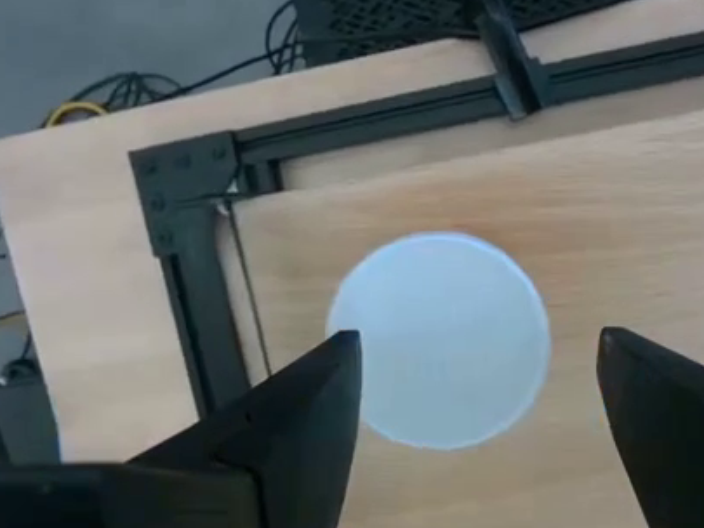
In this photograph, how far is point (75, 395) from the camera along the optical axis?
15.47 inches

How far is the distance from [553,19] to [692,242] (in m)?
0.178

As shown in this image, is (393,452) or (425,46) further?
(425,46)

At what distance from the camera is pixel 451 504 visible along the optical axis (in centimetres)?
18.6

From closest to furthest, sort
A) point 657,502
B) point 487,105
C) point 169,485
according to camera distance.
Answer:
point 169,485, point 657,502, point 487,105

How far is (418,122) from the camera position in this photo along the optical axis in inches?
12.31

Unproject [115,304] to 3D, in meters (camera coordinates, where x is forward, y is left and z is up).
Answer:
(0.374, 0.146, -0.025)

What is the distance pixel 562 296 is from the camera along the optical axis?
16.8 centimetres

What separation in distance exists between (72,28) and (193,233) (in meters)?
1.168

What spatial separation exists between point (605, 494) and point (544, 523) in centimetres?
2.2

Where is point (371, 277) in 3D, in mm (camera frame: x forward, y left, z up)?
(113, -4, -3)

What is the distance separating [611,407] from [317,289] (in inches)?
4.26

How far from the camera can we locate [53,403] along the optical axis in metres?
0.399

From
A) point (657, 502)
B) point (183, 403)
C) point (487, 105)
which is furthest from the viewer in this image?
point (183, 403)

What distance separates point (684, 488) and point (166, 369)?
343 millimetres

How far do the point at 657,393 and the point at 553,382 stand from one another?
3.91 inches

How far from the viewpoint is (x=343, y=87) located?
319mm

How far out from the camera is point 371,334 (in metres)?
0.114

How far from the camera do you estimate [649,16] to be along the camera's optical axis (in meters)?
0.275

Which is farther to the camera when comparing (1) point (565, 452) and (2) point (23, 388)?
(2) point (23, 388)

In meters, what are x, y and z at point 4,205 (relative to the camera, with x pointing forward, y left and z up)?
(0.381, 0.215, 0.037)

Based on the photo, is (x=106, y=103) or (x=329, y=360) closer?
(x=329, y=360)

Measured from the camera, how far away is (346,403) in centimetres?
9.2
